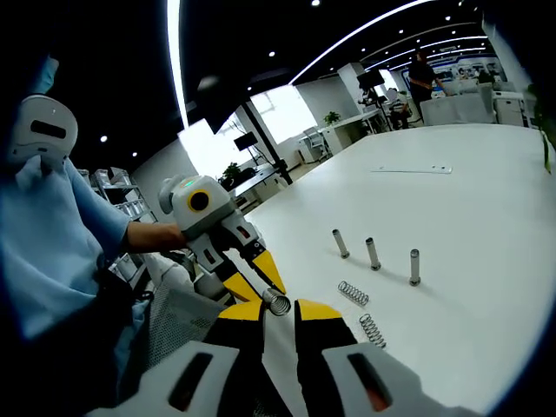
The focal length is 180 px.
the spot at pixel x=128, y=268 distance to camera:
1.3m
the spot at pixel x=282, y=96 depth (from camera):
4.5m
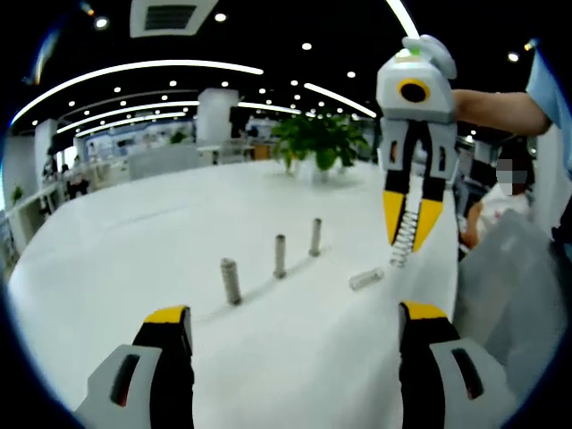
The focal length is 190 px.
the spot at pixel x=309, y=299 distance to camera:
0.2m
the spot at pixel x=160, y=105 depth (from camera):
3.8m
